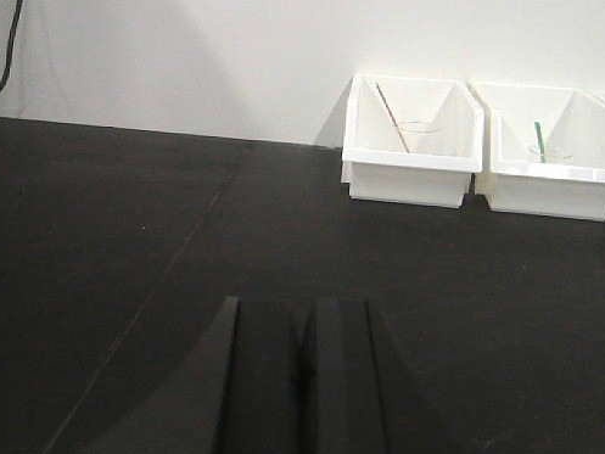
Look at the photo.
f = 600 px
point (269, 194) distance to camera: 705 mm
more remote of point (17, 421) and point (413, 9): point (413, 9)
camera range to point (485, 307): 499 mm
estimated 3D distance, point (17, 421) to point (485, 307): 346 mm
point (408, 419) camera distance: 82 mm
